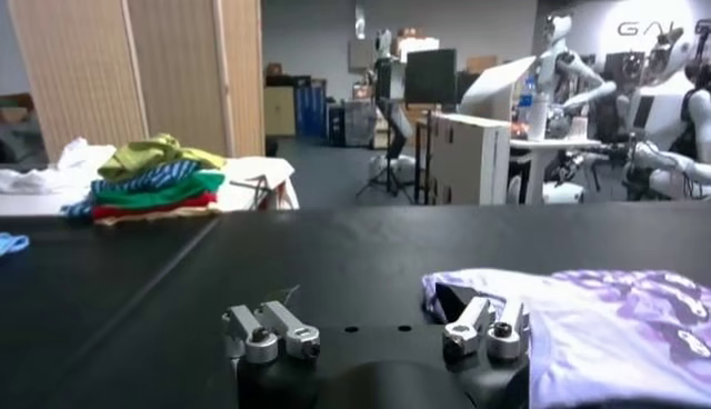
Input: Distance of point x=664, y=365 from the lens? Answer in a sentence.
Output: I'd estimate 0.28 m.
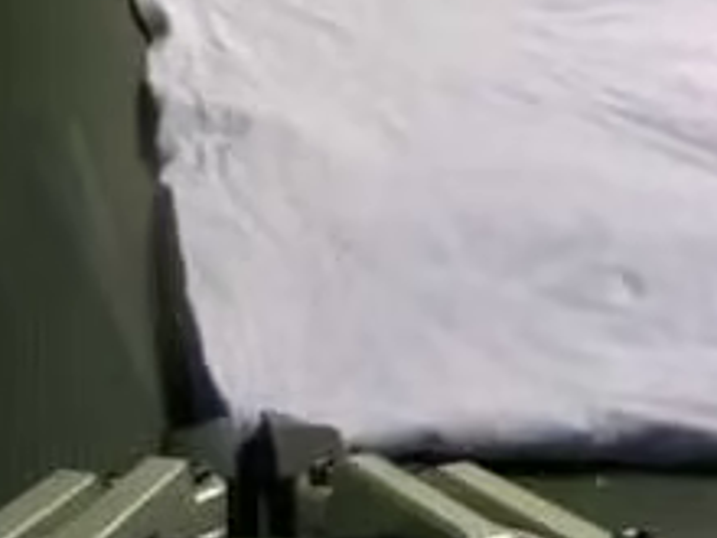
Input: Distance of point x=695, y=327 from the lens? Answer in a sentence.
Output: I'd estimate 0.32 m.
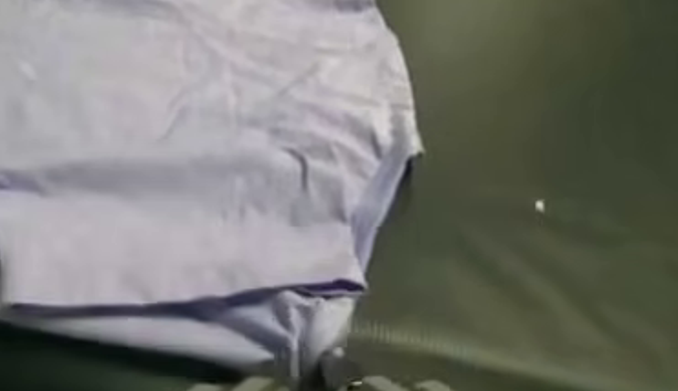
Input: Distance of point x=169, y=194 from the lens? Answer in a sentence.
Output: I'd estimate 0.28 m.
